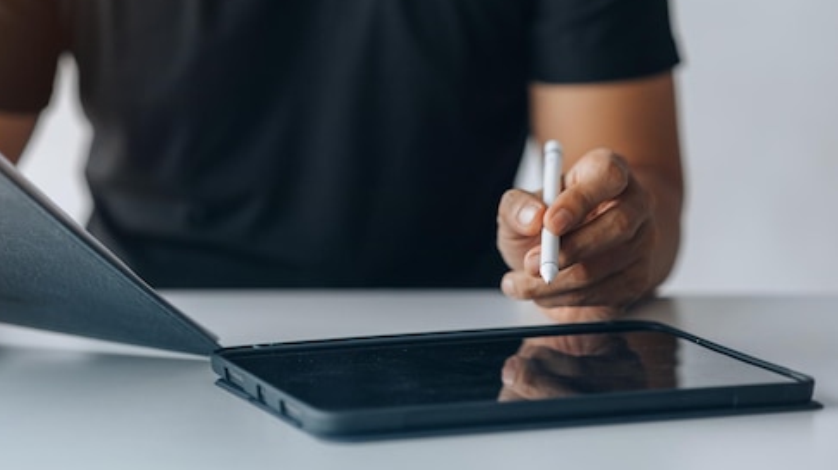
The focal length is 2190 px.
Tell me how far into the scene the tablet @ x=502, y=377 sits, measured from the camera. about 0.97 m
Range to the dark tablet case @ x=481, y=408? about 0.93 m
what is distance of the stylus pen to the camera about 1.08 m
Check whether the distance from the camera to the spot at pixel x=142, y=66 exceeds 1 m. yes
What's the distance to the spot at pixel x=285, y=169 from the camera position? about 1.45 m
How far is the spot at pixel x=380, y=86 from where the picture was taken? about 1.44 m
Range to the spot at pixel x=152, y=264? about 1.47 m
